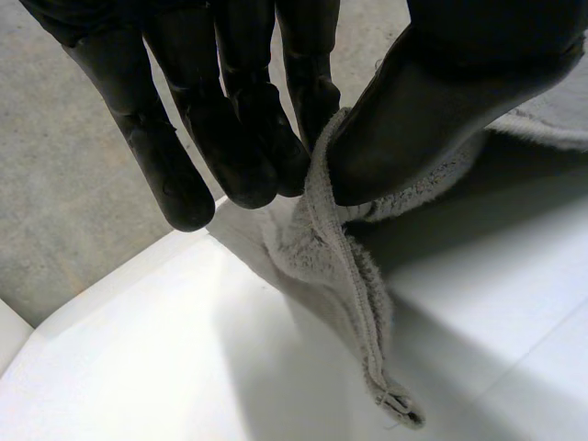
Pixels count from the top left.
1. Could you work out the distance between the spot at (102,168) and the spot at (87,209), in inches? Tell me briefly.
The 3D distance between the spot at (102,168) and the spot at (87,209) comes to 3 in.
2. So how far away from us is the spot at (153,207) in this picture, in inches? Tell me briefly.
The estimated depth of the spot at (153,207) from the camera is 23 in.
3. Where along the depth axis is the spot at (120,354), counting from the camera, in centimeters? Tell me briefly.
The camera sees the spot at (120,354) at a depth of 31 cm.
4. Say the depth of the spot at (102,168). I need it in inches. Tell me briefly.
Measured from the camera, the spot at (102,168) is 22 in away.
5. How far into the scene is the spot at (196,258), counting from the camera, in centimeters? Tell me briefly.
Measured from the camera, the spot at (196,258) is 42 cm away.
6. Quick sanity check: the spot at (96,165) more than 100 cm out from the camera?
Nope.
